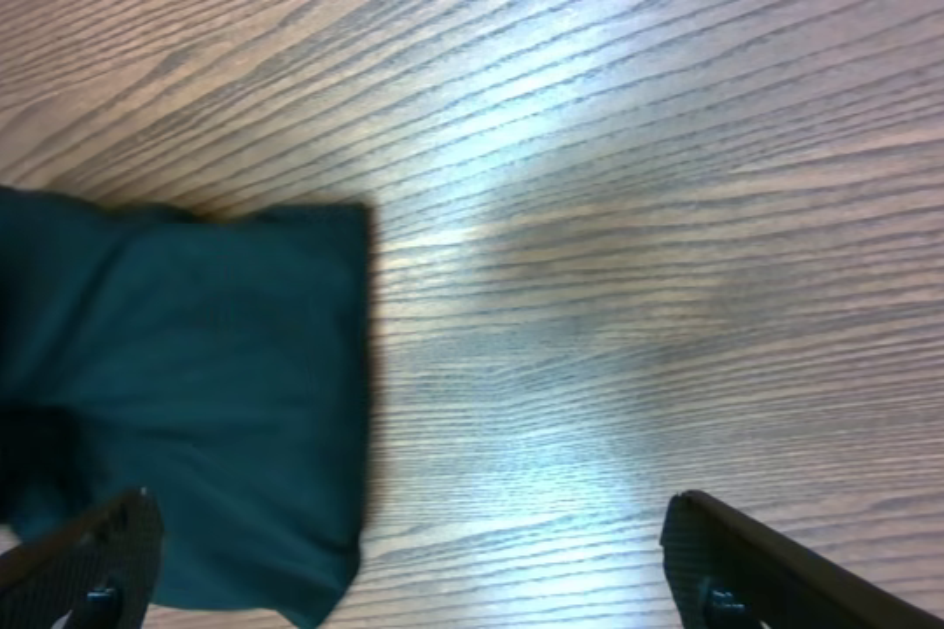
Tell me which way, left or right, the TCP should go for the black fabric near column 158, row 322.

left

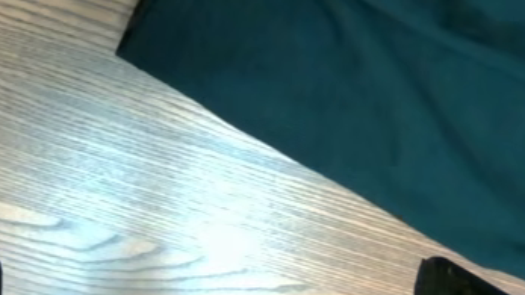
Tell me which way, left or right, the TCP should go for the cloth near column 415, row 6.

right

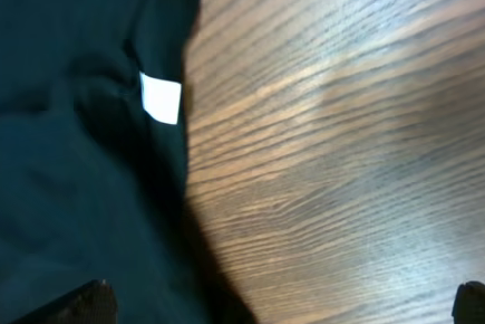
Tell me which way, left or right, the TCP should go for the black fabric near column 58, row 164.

left

